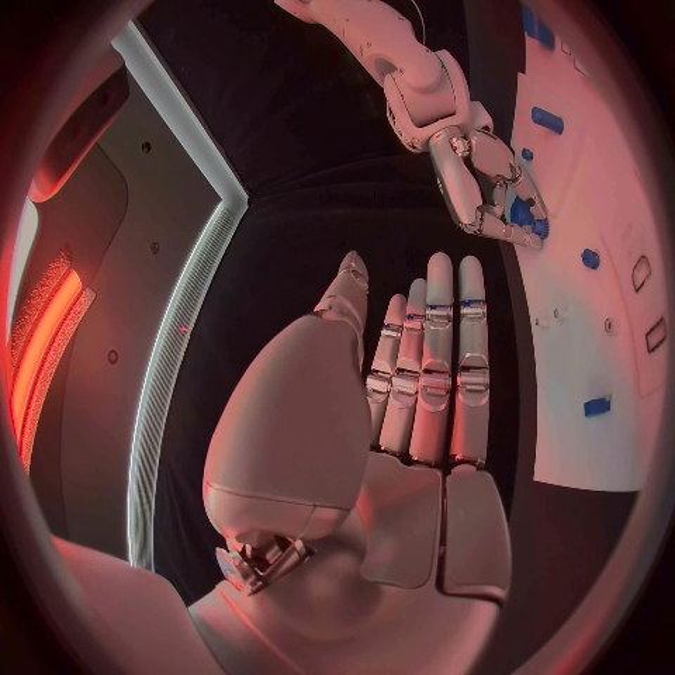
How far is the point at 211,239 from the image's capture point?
46.54 inches

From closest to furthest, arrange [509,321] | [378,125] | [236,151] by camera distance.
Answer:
[509,321] → [378,125] → [236,151]

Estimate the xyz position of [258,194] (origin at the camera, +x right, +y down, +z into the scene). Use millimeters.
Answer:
(-733, -1023, 1432)

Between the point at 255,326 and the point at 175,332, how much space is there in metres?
0.71

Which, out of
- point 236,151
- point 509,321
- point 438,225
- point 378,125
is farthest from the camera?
point 236,151

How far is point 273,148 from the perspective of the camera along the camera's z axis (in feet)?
3.63

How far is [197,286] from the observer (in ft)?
3.68

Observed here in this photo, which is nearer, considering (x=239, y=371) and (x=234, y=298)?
(x=239, y=371)

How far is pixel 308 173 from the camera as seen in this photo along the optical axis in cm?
124.3

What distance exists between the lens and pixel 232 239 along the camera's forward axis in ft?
4.32

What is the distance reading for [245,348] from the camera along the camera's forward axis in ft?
2.82

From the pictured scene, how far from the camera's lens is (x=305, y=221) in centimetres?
101.5

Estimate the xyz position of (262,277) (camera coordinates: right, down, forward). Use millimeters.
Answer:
(-430, -270, 984)

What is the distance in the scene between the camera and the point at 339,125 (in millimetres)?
949

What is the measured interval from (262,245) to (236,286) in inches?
10.16

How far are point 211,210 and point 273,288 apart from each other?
908 mm

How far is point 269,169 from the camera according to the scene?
124.3 cm

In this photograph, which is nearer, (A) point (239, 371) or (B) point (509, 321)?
(B) point (509, 321)

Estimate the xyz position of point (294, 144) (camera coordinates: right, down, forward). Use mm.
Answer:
(-329, -1106, 1076)

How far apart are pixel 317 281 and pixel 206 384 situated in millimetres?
747

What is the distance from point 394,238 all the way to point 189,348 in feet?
4.40

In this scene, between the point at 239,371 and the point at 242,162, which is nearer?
the point at 239,371

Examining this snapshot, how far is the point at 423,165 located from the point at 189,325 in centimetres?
168.0
